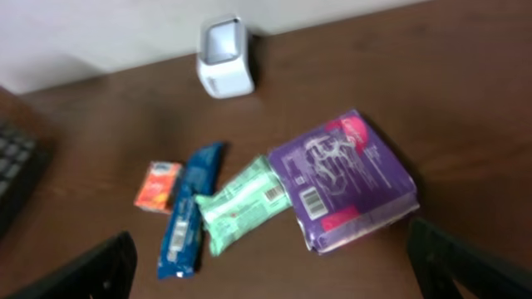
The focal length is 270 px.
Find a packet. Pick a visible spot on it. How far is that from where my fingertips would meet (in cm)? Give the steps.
Where the fingertips would meet: pixel (263, 247), depth ~ 9.5 cm
Packet: pixel (252, 199), depth ~ 33.0 cm
Forward = object depth - fingertip depth = 33.0 - 9.5 = 23.5 cm
Right of the fingertips ~ -1.4 cm
Down from the fingertips ~ 2.8 cm
Distance = sqrt(forward**2 + right**2 + down**2) = sqrt(23.5**2 + (-1.4)**2 + 2.8**2) = 23.7 cm
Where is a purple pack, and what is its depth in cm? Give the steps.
Location: (347, 183)
Edges: (317, 128), (369, 231)
Span in the image = sqrt((369 - 317)**2 + (231 - 128)**2) = 115 px
Physical span ~ 12.7 cm
Depth = focal length * physical span / span in the image = 270 * 12.7 / 115 = 29.8 cm
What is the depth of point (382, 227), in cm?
29.5
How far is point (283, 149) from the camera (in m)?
0.33
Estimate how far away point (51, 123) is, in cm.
67.1
